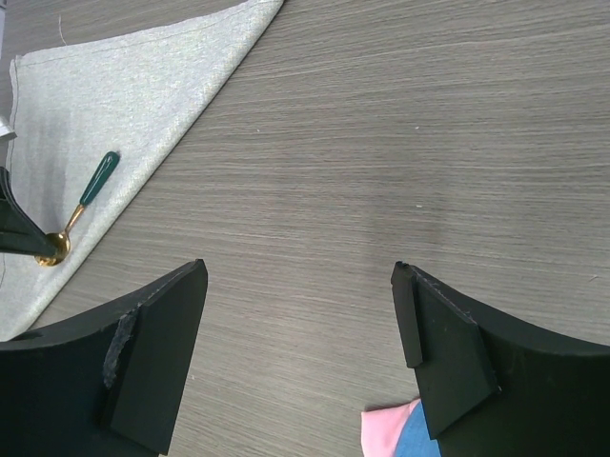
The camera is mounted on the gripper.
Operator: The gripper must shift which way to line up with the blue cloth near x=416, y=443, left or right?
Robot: Right
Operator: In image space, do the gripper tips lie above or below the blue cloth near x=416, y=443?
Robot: Above
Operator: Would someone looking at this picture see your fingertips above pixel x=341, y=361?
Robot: Yes
